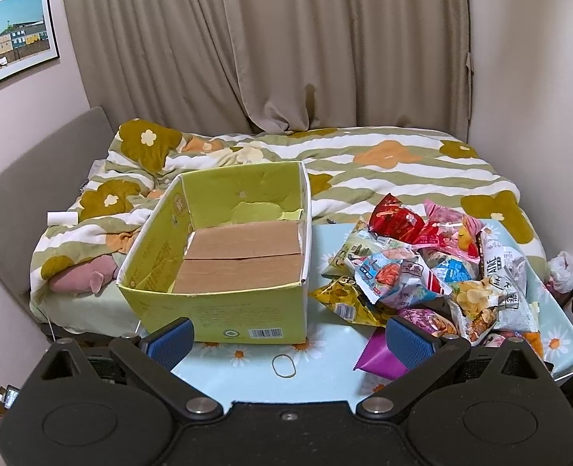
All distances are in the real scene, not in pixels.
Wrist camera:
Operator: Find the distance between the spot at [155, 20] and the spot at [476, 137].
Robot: around 1834 mm
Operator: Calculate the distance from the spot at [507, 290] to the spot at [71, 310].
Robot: around 1202 mm
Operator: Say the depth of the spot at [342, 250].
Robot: around 469 mm
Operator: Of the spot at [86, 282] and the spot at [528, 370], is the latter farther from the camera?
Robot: no
